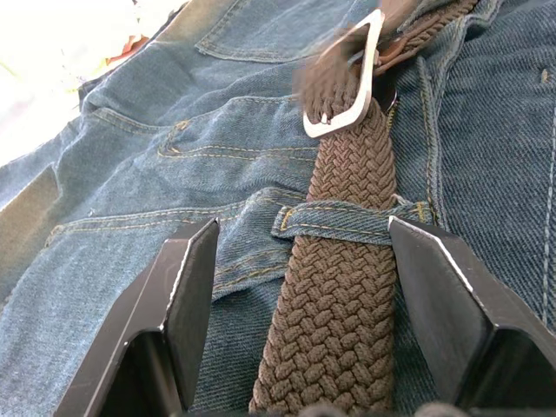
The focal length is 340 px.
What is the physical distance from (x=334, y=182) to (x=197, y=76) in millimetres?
201

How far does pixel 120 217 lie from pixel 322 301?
154 mm

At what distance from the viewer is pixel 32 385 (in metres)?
0.150

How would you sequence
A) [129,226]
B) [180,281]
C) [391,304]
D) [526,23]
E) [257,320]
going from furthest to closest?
[129,226] → [526,23] → [257,320] → [391,304] → [180,281]

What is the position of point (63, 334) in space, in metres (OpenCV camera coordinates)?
(-0.105, 0.062, 0.162)

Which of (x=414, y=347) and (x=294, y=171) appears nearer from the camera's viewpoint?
(x=414, y=347)

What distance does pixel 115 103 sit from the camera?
278 mm

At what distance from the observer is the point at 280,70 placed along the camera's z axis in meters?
0.212

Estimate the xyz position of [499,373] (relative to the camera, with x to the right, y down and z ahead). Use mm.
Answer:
(40, 30, 61)

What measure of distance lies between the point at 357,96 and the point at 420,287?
0.075m

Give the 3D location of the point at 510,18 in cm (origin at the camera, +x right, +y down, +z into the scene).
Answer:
(10.0, -8.2, 14.5)

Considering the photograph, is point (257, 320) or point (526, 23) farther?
point (526, 23)

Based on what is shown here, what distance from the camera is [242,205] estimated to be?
15.1 cm

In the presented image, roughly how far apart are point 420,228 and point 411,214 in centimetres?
2.0

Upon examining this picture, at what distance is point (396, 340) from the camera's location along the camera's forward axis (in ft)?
0.299

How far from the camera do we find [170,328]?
6.1cm

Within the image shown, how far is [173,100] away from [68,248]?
0.134 meters

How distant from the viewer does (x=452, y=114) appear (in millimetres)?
129

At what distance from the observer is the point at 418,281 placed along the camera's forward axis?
0.276 feet

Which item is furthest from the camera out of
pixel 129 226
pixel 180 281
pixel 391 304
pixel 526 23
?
pixel 129 226

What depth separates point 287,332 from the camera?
0.291 ft

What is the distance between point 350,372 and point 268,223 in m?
0.064

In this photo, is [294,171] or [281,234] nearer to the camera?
[281,234]
